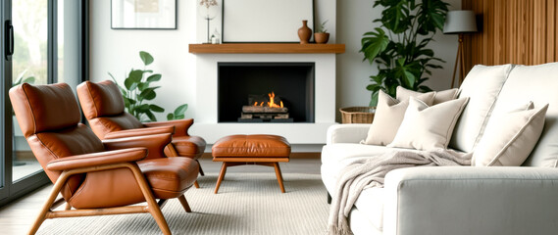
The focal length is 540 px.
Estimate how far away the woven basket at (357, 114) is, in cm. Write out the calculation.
Edges: (340, 114), (374, 114)
Real span ≈ 35.8 cm
Span in the image = 374 - 340 = 34 px
Depth = focal length * real span / span in the image = 540 * 35.8 / 34 = 568.6 cm
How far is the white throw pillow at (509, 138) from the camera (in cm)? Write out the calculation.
Edges: (471, 164), (548, 103)
Real span ≈ 41.2 cm
Span in the image = sqrt((548 - 471)^2 + (164 - 103)^2) = 98 px
Depth = focal length * real span / span in the image = 540 * 41.2 / 98 = 227.0 cm
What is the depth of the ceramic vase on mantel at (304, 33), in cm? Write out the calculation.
Edges: (301, 20), (308, 43)
Real span ≈ 27.1 cm
Span in the image = sqrt((308 - 301)^2 + (43 - 20)^2) = 24 px
Depth = focal length * real span / span in the image = 540 * 27.1 / 24 = 609.8 cm
